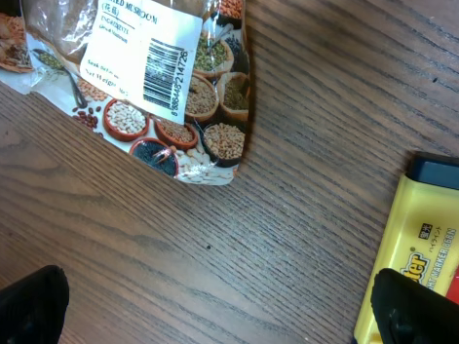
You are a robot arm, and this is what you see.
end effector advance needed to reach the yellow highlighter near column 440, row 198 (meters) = 0.02
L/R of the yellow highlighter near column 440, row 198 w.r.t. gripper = right
